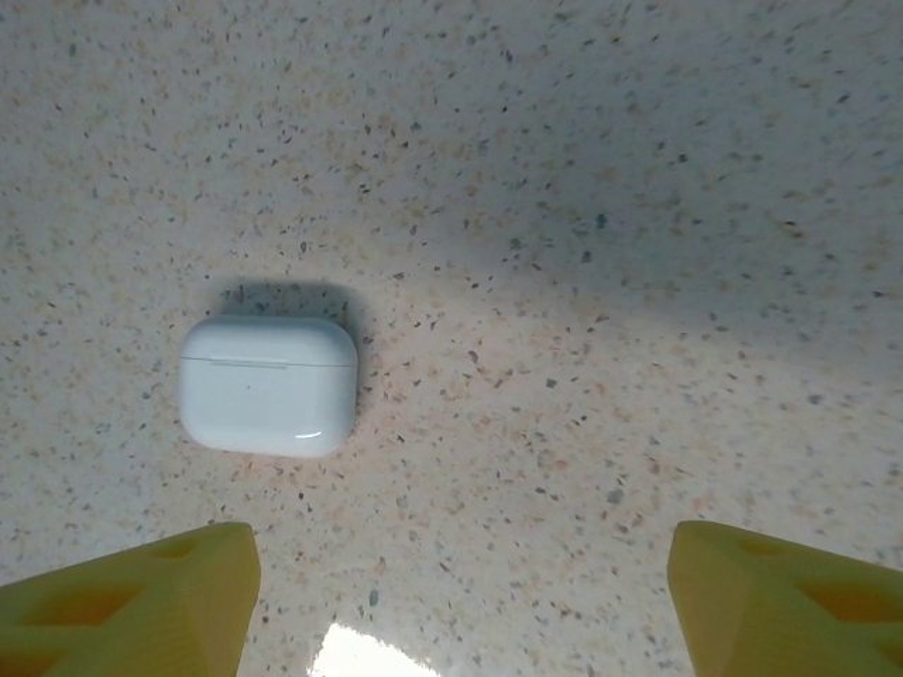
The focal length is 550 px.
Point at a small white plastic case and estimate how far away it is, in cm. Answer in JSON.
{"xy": [268, 384], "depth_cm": 16.9}
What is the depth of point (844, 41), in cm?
15.6
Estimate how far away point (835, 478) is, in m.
0.154
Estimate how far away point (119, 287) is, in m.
0.205
